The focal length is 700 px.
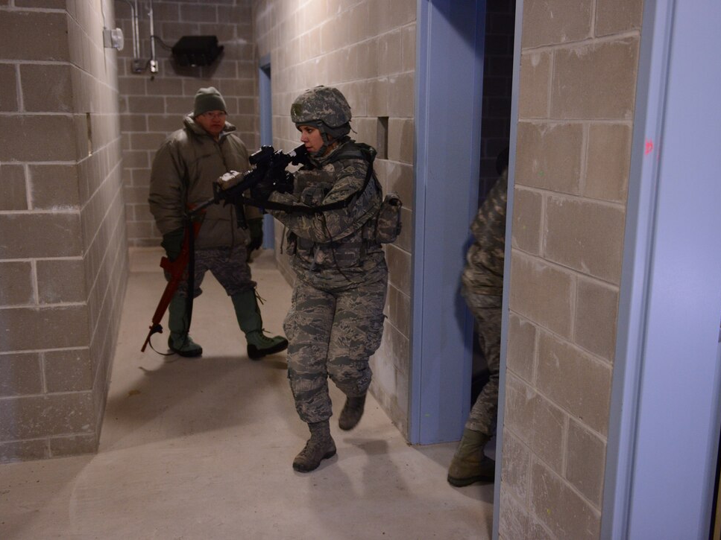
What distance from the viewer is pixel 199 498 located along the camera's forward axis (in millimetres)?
2630

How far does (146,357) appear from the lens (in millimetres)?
4135

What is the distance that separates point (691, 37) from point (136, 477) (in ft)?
8.03

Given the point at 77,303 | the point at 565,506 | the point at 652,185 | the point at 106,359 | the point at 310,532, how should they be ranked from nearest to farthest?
the point at 652,185
the point at 565,506
the point at 310,532
the point at 77,303
the point at 106,359

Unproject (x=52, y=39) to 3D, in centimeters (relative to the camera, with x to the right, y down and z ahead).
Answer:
(-116, -87, 267)

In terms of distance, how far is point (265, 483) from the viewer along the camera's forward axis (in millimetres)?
2733

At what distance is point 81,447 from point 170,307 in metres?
1.26

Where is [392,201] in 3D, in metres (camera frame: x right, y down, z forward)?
(0.12, -0.27, 2.73)

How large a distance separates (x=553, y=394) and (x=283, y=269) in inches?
181

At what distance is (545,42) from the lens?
5.77 feet

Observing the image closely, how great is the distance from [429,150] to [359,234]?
0.43m

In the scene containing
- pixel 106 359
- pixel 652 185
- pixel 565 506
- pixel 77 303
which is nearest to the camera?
pixel 652 185

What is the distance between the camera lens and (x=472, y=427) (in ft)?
8.78

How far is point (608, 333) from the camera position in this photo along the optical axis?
1583 mm

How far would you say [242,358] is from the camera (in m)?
4.16

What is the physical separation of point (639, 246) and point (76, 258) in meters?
2.21

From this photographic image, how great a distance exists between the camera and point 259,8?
6832 millimetres

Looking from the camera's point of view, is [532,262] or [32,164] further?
[32,164]

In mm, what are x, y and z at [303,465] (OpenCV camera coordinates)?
(-225, 778, 2800)

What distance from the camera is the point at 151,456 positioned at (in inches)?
116

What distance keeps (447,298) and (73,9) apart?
6.45 ft

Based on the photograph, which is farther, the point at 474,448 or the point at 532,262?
the point at 474,448
